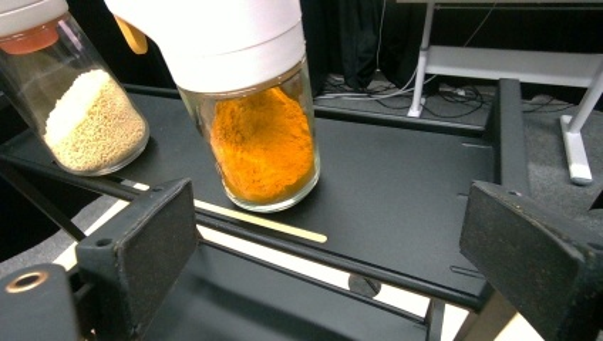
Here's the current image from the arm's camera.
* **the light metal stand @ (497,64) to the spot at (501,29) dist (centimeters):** 22
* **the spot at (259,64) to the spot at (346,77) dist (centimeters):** 218
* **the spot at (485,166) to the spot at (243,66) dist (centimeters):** 14
